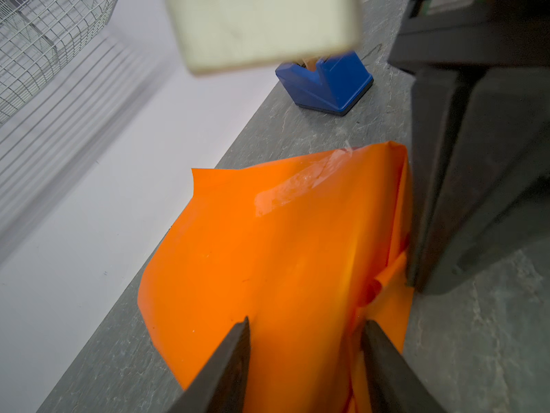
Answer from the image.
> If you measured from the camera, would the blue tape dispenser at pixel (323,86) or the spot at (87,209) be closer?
the blue tape dispenser at pixel (323,86)
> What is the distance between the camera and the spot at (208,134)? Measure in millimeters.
548mm
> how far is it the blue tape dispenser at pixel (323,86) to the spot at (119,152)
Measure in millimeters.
406mm
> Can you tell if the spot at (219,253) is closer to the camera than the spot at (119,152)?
yep
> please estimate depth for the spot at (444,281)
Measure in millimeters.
86mm
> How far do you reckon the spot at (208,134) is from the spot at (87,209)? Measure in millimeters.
262mm
